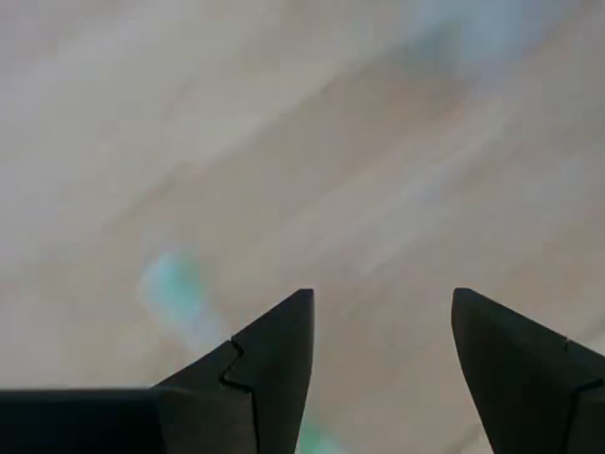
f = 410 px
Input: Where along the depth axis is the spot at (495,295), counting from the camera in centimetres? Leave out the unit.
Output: 20.8
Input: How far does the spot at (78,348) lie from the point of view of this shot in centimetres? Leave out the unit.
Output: 21.2
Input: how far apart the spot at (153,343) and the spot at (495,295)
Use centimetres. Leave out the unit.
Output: 17.8
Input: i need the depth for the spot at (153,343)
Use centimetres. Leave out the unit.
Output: 21.1
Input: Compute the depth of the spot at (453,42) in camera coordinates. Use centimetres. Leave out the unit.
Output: 22.3
